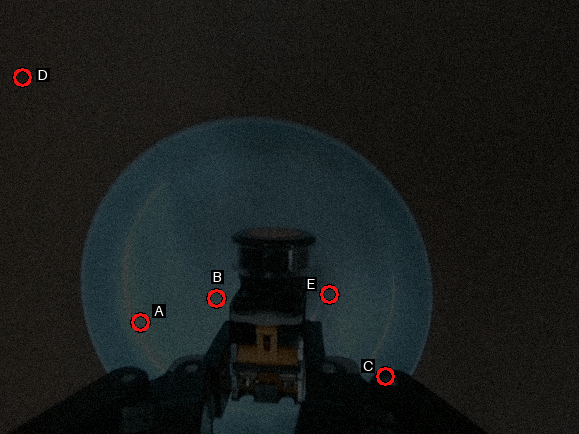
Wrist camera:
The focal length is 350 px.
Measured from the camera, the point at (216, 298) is 20 cm away.
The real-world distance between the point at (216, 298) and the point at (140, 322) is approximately 5 cm.
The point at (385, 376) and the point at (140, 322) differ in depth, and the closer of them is the point at (385, 376).
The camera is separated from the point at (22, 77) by 20 cm.
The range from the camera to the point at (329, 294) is 20 cm.
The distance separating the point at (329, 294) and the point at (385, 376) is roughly 9 cm.
